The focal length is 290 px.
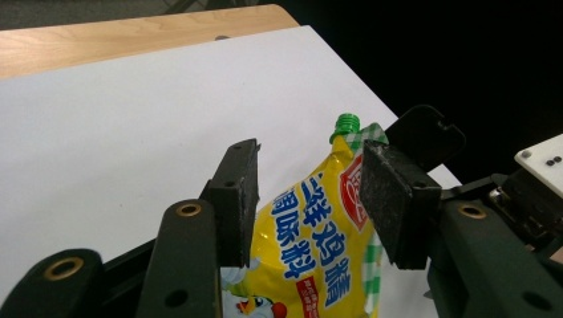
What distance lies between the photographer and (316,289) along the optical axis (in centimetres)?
16.1

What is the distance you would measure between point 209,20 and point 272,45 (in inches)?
4.65

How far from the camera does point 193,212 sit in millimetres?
72

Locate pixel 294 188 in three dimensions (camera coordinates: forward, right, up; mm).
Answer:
(204, 9, -21)

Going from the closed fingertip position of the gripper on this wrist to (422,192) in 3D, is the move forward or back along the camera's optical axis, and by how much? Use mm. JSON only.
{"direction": "back", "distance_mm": 39}

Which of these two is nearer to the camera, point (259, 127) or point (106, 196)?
point (106, 196)

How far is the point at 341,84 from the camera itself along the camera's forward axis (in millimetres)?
566

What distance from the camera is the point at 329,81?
1.804 feet

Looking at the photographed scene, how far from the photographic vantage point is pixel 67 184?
0.799ft

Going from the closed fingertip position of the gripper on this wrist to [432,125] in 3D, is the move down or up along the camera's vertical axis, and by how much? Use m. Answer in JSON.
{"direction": "up", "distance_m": 0.039}

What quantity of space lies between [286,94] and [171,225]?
0.415 meters

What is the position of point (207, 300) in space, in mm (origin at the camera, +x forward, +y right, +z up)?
(48, -12, -24)

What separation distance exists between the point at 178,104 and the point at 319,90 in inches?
10.26

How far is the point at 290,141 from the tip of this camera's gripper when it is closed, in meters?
0.300

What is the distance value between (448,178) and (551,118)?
1.303 feet

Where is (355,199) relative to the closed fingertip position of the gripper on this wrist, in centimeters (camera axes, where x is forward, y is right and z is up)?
(5.3, 3.2, -2.1)

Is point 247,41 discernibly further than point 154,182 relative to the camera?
Yes

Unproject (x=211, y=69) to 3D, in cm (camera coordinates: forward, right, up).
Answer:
(40.9, -9.9, 12.8)

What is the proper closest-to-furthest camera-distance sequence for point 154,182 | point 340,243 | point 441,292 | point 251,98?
1. point 441,292
2. point 340,243
3. point 154,182
4. point 251,98

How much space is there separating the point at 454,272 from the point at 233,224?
0.056m

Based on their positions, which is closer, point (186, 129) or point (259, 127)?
point (186, 129)

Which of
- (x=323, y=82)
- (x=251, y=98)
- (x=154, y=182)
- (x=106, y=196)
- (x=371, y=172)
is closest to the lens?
(x=371, y=172)

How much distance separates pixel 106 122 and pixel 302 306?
0.258m

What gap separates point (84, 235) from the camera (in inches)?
9.09

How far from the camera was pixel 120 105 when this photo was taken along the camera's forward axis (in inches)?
12.16

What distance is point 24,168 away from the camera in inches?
9.25

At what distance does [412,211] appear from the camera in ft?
0.245
